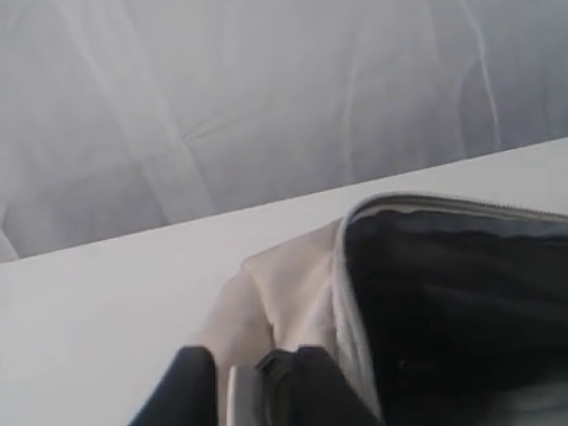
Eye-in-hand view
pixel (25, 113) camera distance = 74.2 centimetres
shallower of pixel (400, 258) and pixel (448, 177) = pixel (400, 258)
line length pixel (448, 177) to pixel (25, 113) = 43.4 centimetres
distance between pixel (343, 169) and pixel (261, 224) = 11.8 centimetres
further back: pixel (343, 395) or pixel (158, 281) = pixel (158, 281)
